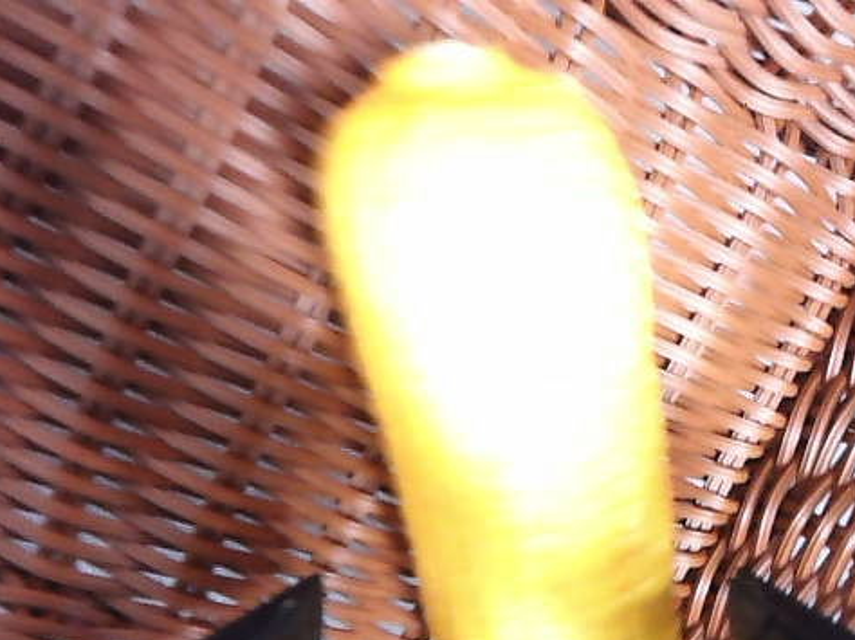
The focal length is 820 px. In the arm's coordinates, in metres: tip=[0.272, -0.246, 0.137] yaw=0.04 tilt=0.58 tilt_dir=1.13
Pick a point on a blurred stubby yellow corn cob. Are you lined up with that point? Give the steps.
Blurred stubby yellow corn cob: pixel (516, 449)
Going straight down, the gripper lands at: (513, 597)
Error right in the image ≈ -0.002 m
Error up in the image ≈ 0.023 m
Image right, in the arm's axes = (cos(yaw), sin(yaw)) = (cos(0.04), sin(0.04)) = (0.999, 0.040)
Image up, in the arm's axes = (-sin(yaw), cos(yaw)) = (-0.040, 0.999)
Move = error right · image right + error up · image up = -0.002 · (0.999, 0.040) + 0.023 · (-0.040, 0.999) = (-0.003, 0.023) m
Goal = tip + move = (0.272, -0.246) + (-0.003, 0.023) = (0.269, -0.223) m
Distance to move = √((-0.003)² + 0.023²) = 0.023 m
Lined up (within 0.02 m)? 0.023 ≥ 0.02, so no
